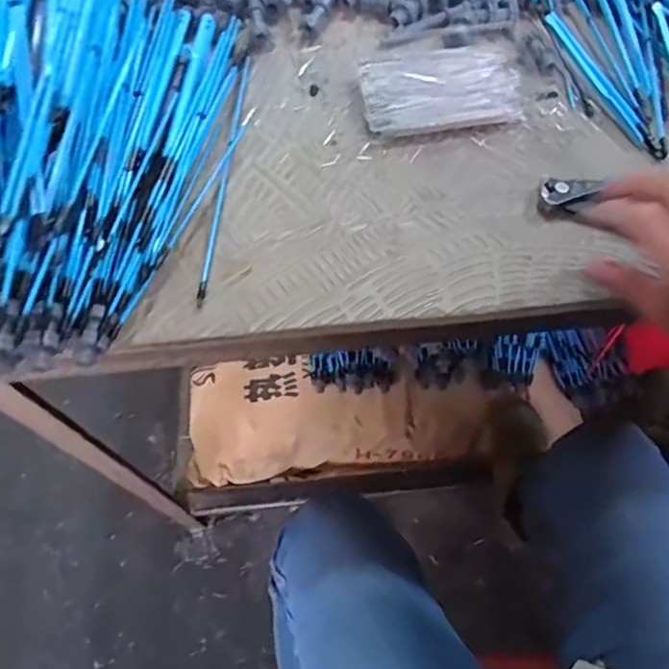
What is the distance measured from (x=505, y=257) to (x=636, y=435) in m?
0.279

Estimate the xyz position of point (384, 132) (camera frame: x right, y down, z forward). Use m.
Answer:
(0.040, -0.162, 0.475)

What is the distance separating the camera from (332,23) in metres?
0.548

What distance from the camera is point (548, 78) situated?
1.629 ft

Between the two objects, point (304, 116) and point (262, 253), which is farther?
point (304, 116)

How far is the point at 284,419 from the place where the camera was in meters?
0.981

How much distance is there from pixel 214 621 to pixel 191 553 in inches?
4.52

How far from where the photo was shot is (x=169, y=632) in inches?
40.10

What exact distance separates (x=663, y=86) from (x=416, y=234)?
0.813 feet

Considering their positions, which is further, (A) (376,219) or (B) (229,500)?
(B) (229,500)

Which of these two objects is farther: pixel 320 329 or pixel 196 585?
pixel 196 585

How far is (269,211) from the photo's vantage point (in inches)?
17.86

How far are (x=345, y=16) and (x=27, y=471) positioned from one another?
0.978 meters

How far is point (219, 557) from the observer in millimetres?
1045

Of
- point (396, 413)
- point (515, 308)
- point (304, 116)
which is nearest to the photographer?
point (515, 308)

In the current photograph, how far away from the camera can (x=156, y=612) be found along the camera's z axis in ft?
3.377

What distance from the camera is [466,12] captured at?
517 millimetres

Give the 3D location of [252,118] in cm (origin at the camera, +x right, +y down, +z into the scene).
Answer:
(-6.8, -17.9, 49.3)

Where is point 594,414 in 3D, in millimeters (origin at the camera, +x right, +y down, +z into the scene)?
(417, 128, 965)

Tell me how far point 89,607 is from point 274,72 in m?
0.928

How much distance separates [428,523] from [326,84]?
0.813 m

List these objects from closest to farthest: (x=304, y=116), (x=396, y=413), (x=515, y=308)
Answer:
(x=515, y=308)
(x=304, y=116)
(x=396, y=413)

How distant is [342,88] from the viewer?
50.2cm
